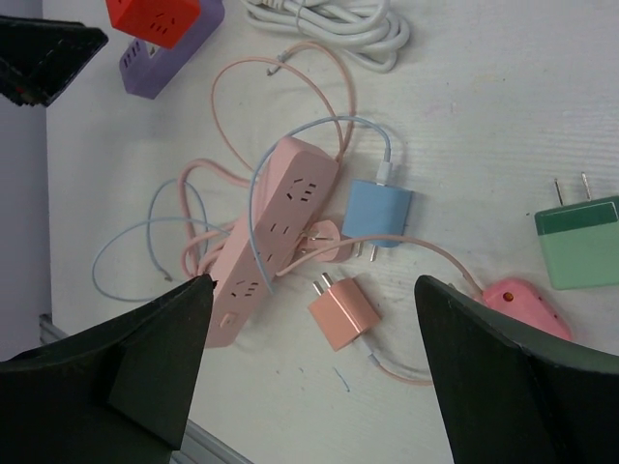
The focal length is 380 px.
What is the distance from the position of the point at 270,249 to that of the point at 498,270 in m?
0.164

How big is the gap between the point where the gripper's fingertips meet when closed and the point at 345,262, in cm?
16.9

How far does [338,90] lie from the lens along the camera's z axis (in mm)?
308

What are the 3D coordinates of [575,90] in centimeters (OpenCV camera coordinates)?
(14.7, -8.4, 21.4)

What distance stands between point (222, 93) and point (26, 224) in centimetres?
55.6

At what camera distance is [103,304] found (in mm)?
592

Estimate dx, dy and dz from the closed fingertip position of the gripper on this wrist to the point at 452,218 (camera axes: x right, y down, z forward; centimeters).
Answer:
(9.4, -3.1, 11.1)

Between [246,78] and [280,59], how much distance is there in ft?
0.160

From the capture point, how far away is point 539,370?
0.067 m

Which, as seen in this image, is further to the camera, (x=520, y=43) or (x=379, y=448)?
(x=379, y=448)

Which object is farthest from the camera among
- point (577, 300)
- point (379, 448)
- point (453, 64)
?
point (379, 448)

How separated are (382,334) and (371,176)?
12.4cm

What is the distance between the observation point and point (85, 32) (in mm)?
333

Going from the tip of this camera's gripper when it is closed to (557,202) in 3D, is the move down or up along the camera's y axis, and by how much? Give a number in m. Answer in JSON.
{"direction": "up", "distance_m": 0.039}

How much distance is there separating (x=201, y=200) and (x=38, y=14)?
0.564 m

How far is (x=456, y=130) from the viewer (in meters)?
0.254

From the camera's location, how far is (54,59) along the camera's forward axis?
1.068 ft

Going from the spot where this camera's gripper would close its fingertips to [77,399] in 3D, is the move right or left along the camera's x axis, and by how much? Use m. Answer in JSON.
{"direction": "left", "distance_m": 0.041}

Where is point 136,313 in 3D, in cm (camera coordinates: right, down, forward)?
(-4.9, 2.0, 10.2)

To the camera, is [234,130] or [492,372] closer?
[492,372]

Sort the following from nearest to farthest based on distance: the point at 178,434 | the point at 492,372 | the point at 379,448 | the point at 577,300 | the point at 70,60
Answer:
the point at 492,372
the point at 178,434
the point at 577,300
the point at 379,448
the point at 70,60

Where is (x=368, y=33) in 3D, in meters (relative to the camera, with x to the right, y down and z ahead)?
(0.035, -0.137, 0.253)

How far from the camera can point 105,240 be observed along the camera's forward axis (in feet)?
1.871

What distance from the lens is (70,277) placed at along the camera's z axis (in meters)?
0.663

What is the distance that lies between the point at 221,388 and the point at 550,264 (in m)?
0.357

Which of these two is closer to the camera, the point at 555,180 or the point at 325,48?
the point at 555,180

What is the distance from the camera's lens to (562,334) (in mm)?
213
